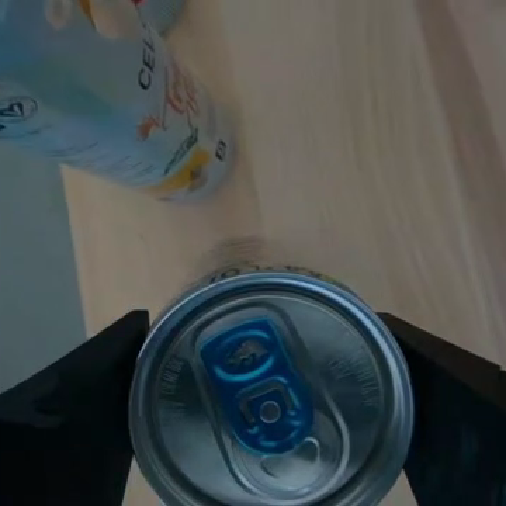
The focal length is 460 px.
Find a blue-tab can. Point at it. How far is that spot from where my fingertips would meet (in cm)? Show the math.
Where the fingertips would meet: at (271, 337), depth ≈ 11.0 cm
Blue-tab can: at (271, 401), depth ≈ 8.2 cm
Forward = object depth − fingertip depth = 8.2 − 11.0 = -2.8 cm
Right of the fingertips ≈ -0.2 cm
Down from the fingertips ≈ 0.7 cm
Straight-line distance = √(forward² + right² + down²) = √((-2.8)² + (-0.2)² + 0.7²) = 2.9 cm
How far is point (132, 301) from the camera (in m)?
0.238
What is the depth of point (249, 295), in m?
0.083
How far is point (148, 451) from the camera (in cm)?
8.4
